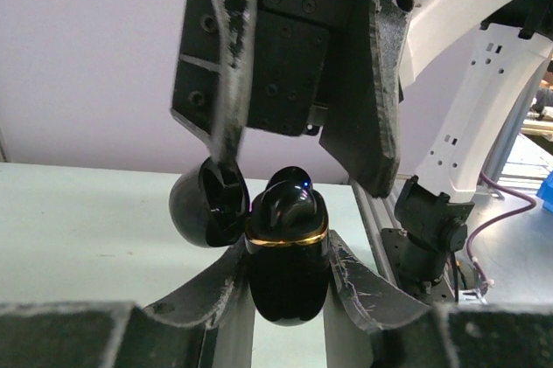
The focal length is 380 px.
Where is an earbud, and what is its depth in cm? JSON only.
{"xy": [287, 241], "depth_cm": 9.2}
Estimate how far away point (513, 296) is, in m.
0.53
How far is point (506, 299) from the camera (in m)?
0.53
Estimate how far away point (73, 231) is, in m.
0.56
